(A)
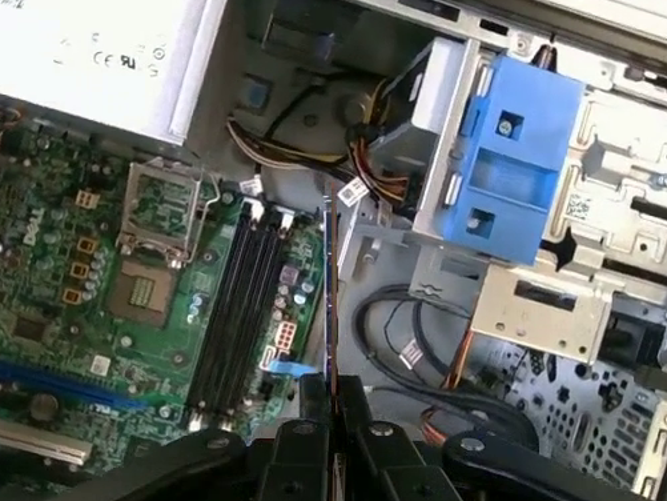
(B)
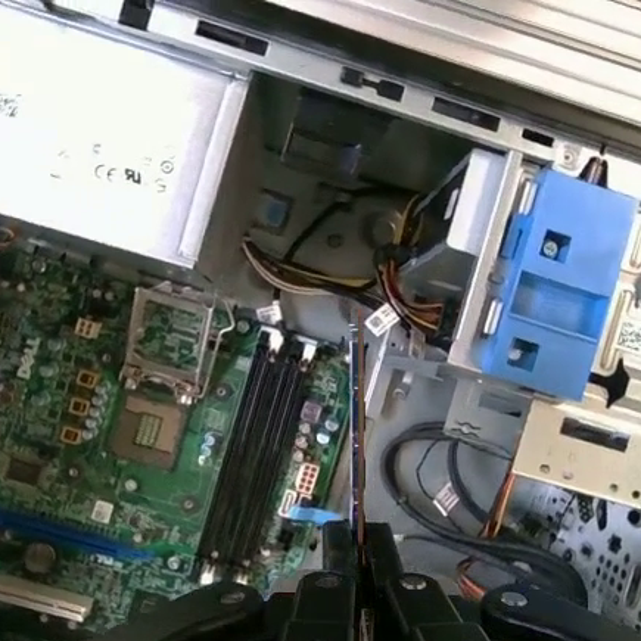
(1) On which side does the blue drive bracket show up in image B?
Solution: Right
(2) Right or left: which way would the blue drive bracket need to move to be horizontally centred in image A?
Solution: Left
